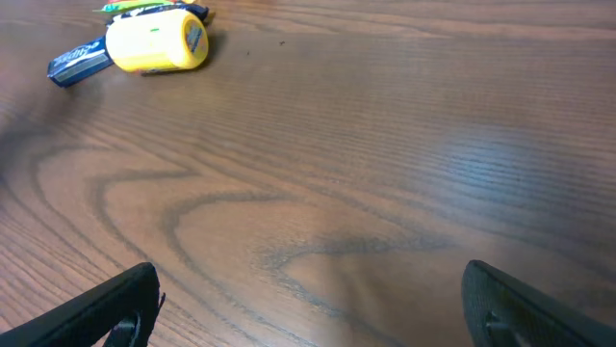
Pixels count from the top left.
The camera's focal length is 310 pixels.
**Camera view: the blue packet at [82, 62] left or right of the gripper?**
Left

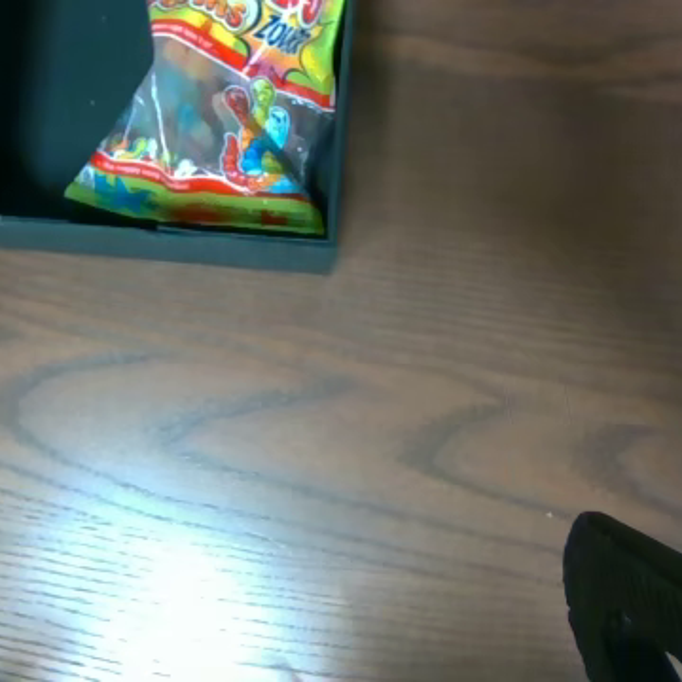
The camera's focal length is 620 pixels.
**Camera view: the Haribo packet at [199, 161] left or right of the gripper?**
Left

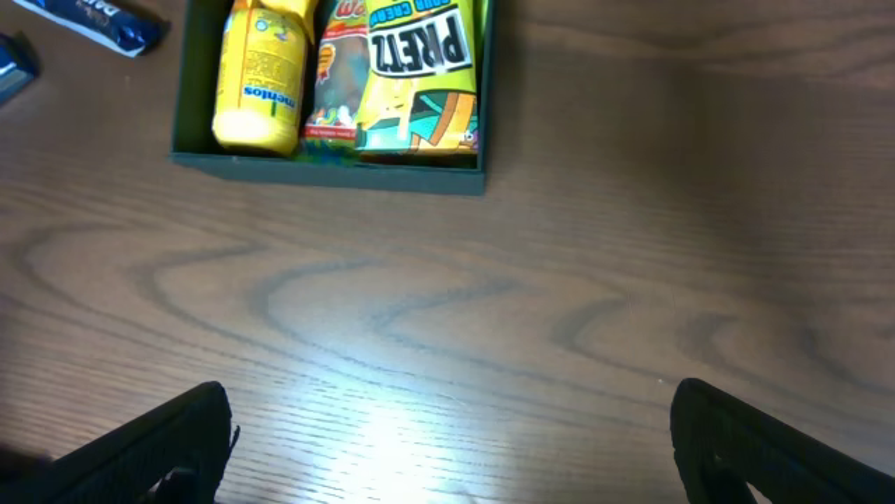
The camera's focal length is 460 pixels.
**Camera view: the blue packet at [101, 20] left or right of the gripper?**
Left

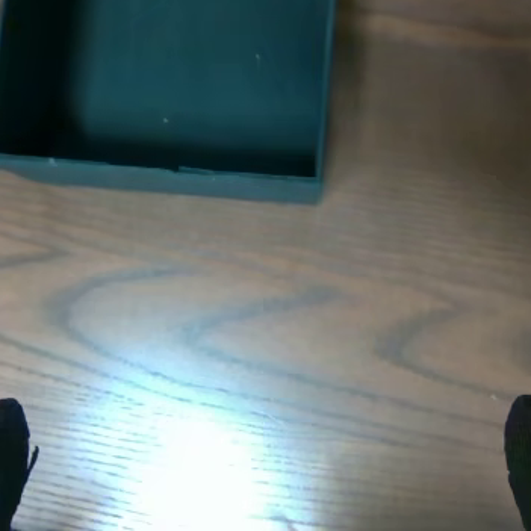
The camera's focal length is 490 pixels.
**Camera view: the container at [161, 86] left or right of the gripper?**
Left

